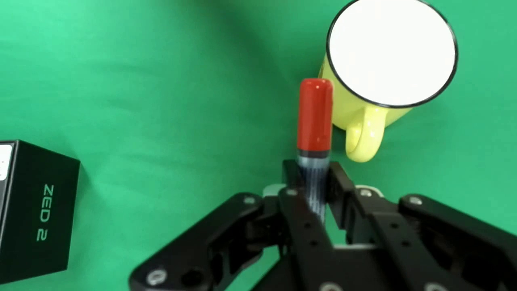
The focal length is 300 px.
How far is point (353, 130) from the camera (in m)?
0.25
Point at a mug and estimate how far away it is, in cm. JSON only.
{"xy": [390, 60], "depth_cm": 21.4}
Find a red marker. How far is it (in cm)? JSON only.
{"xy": [315, 110], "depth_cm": 15.5}
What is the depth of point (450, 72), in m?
0.21
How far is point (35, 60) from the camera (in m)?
0.32
